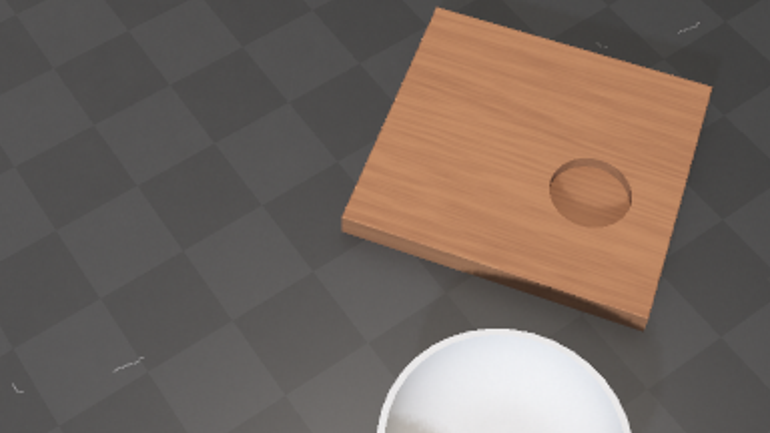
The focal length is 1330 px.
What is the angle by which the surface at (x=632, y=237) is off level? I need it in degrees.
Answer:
0 degrees
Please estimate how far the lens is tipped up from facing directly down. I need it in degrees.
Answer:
31 degrees
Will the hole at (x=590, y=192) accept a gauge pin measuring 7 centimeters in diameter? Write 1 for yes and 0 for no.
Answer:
0
